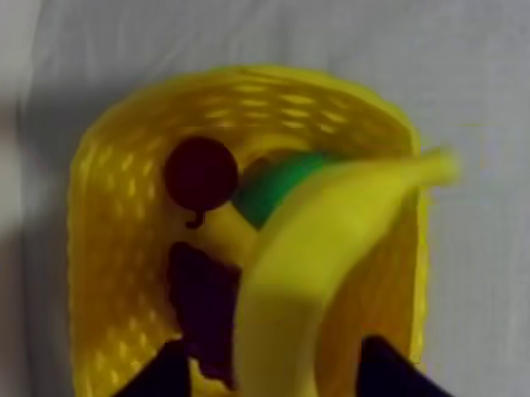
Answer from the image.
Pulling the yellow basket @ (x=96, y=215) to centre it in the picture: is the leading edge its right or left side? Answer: right
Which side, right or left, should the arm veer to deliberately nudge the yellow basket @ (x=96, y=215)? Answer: left
